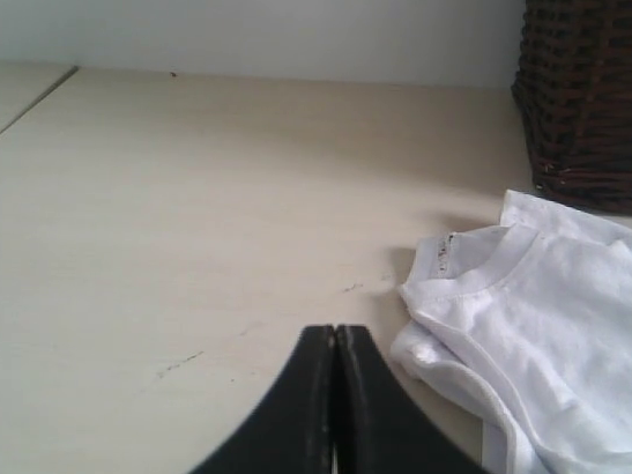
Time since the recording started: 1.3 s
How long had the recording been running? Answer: It had been running for 1.3 s.
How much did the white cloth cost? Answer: I can't tell what the cloth cost from a photo.
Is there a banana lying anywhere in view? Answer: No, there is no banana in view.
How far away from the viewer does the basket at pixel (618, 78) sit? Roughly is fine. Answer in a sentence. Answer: The basket at pixel (618, 78) has a depth from the camera of 38 centimeters.
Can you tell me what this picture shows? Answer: A dark gripper points over a light wooden surface with a crumpled white cloth on the right and part of a dark brown woven object behind it.
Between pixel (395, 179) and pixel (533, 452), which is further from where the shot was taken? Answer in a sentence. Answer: Measured from the camera, the farther of pixel (533, 452) and pixel (395, 179) is pixel (395, 179).
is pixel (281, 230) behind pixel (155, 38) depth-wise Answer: no
